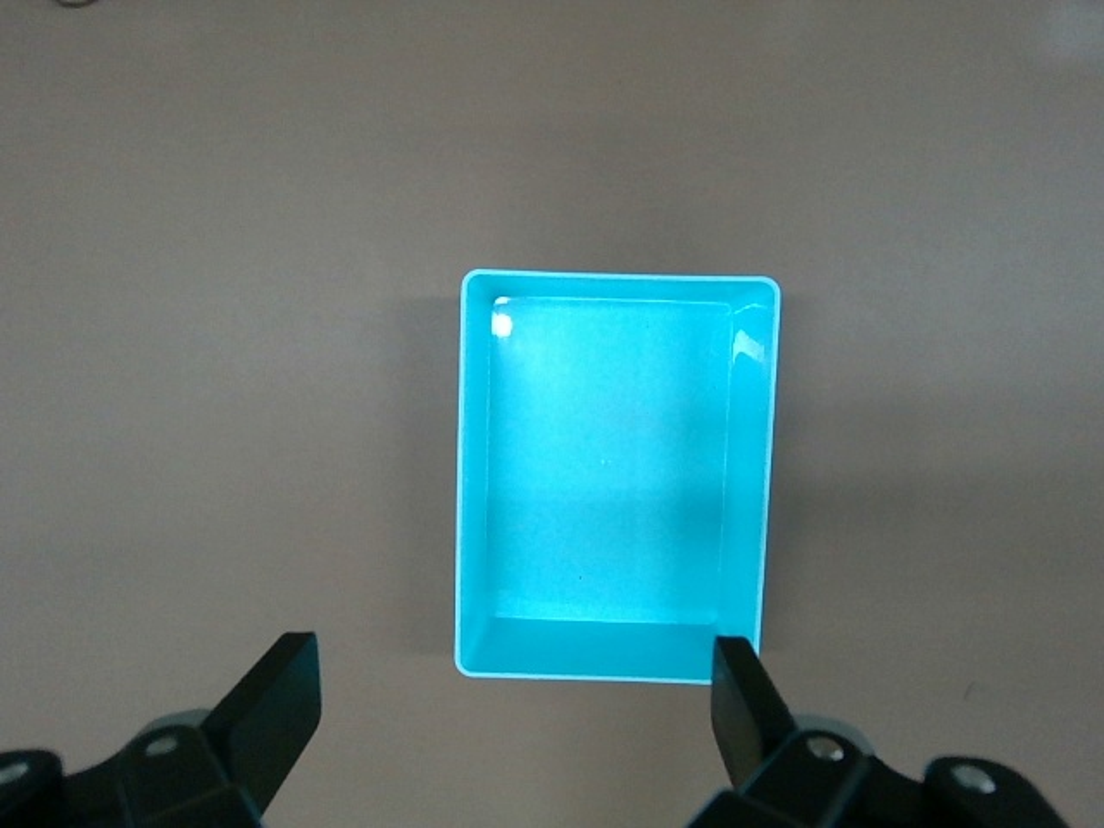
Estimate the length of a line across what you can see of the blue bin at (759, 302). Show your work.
Physical size: about 24.6 cm
Opposite edges: (458, 473), (770, 481)
Size in the image = sqrt((770 - 458)^2 + (481 - 473)^2) = 312 px
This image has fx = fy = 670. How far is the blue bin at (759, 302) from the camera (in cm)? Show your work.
Depth = focal length * physical size / size in the image = 670 * 24.6 / 312 = 52.8 cm
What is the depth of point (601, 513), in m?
0.622
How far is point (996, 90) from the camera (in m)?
0.589
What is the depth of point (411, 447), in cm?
61.9
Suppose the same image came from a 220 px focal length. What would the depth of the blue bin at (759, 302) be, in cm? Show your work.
Depth = focal length * physical size / size in the image = 220 * 24.6 / 312 = 17.3 cm
